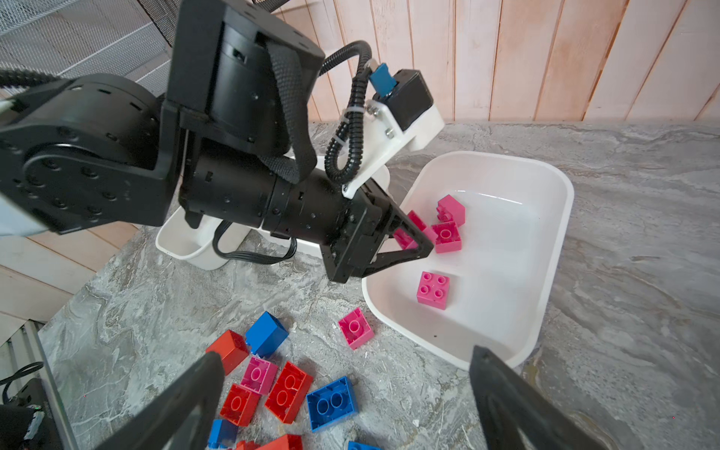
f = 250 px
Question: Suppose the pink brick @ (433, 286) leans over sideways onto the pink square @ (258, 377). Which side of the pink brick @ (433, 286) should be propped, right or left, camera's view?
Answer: left

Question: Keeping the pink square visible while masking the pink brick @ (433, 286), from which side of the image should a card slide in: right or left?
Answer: right

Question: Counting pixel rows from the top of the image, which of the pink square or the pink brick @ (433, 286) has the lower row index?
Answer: the pink brick

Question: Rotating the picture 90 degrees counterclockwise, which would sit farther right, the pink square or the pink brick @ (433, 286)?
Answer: the pink square

